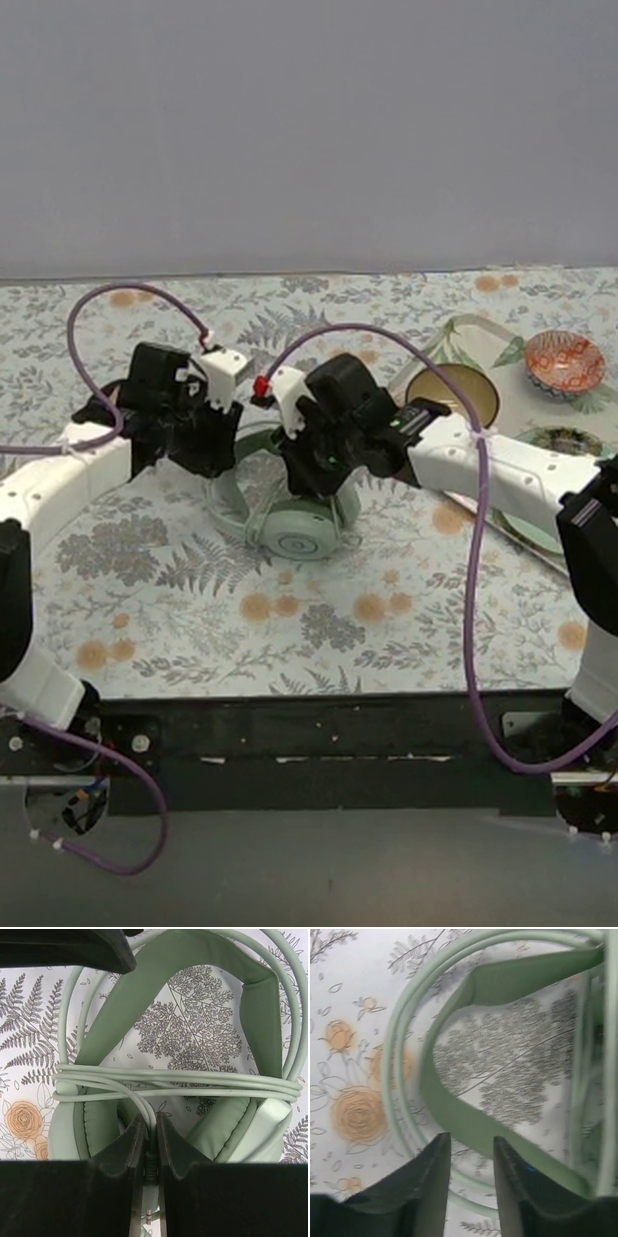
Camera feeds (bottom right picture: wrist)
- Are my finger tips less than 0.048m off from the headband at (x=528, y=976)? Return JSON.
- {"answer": false}
